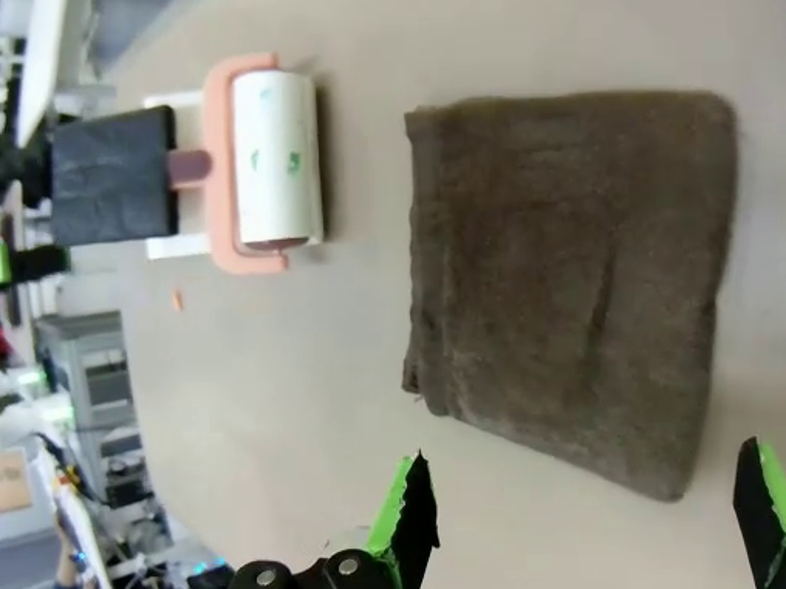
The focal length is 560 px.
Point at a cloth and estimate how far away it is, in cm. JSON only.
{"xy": [570, 217], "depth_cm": 23.5}
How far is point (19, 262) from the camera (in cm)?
30.3
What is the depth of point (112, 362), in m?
1.674
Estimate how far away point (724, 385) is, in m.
0.209
